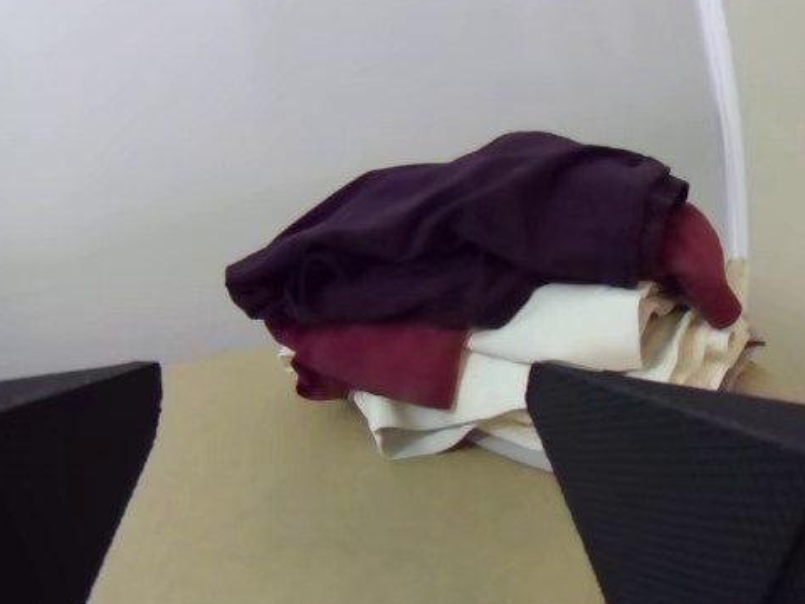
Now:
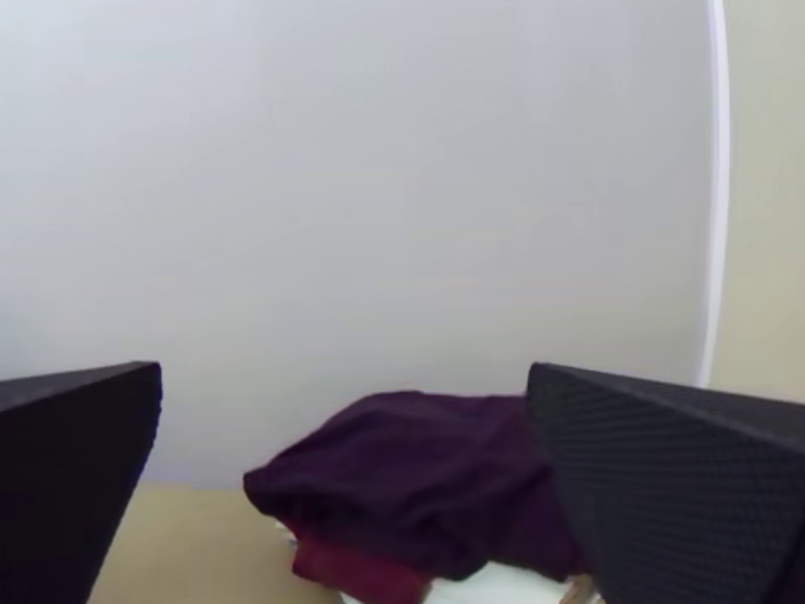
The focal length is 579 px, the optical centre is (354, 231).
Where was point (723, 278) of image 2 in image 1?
[738, 77]
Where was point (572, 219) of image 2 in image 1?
[563, 19]
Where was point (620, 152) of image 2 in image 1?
out of view
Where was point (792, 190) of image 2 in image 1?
out of view
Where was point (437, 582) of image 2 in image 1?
[474, 339]
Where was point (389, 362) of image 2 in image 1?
hidden
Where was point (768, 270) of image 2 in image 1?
[781, 51]
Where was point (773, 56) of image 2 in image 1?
out of view
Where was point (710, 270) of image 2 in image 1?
[722, 72]
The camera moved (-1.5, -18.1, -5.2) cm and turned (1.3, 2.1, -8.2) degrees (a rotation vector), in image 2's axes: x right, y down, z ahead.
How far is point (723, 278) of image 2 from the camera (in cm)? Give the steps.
In image 1: (738, 77)
Lens distortion: too large to triangulate
Estimated depth ≈ 69.1 cm
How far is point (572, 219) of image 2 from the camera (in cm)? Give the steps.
In image 1: (563, 19)
Lens distortion: too large to triangulate
Estimated depth ≈ 67.2 cm
